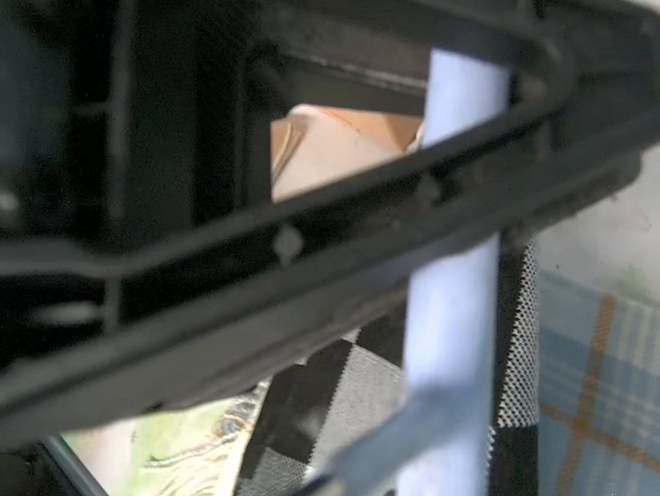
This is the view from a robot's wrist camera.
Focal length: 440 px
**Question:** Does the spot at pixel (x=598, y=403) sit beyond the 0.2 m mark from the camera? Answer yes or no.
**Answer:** yes

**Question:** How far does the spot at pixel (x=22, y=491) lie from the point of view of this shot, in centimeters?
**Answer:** 40.1

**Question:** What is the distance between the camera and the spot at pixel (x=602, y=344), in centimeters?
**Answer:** 25.9

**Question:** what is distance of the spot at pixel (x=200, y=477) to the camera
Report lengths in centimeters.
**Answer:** 36.3

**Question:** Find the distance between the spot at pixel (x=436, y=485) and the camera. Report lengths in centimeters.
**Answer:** 6.1

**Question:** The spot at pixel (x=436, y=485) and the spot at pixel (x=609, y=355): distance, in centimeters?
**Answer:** 25.8

